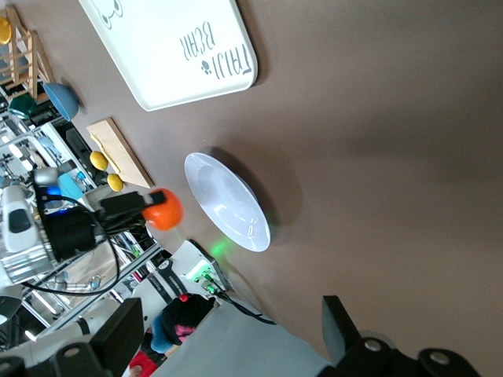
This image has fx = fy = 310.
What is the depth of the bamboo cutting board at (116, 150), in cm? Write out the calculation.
Physical size ≈ 23.7 cm
Edge pixels: (98, 122), (140, 185)
Size in the image = √((140 - 98)² + (185 - 122)²) = 76 px
Depth = focal length × physical size / size in the image = 310 × 23.7 / 76 = 96.7 cm
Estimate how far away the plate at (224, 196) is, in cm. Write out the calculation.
Physical size ≈ 21.2 cm
Edge pixels: (188, 155), (267, 247)
Size in the image = √((267 - 188)² + (247 - 155)²) = 121 px
Depth = focal length × physical size / size in the image = 310 × 21.2 / 121 = 54.3 cm
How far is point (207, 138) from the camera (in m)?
0.527
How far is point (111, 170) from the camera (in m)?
1.368
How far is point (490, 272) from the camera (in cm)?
28.2
